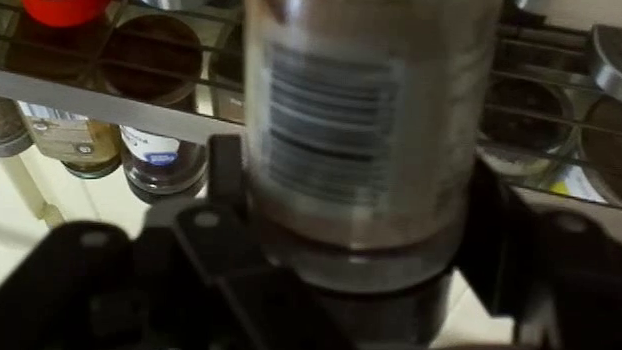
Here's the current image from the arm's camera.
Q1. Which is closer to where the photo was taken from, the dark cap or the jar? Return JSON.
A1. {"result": "jar"}

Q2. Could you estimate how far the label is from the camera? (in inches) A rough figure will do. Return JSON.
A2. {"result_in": 5}

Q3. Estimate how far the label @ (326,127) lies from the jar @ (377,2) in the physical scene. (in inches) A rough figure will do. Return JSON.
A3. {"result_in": 1}

